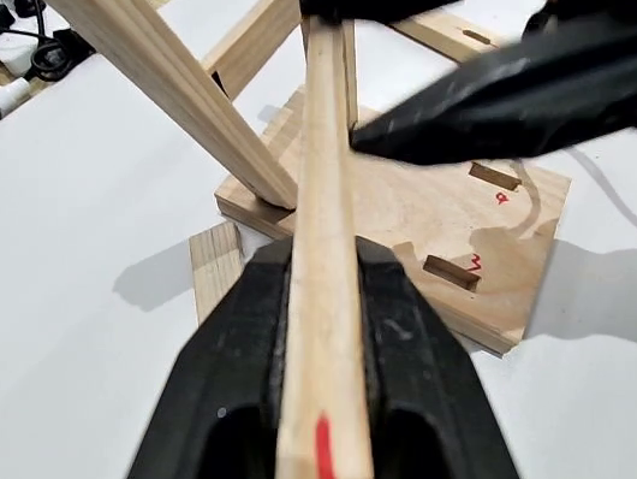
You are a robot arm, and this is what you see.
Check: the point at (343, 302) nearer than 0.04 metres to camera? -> nope
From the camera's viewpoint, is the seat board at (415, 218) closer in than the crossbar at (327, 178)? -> nope
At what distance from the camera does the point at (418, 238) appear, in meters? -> 0.260
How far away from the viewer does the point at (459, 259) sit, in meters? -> 0.250
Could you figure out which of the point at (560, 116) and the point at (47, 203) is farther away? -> point at (47, 203)
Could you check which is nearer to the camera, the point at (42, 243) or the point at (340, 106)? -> point at (340, 106)
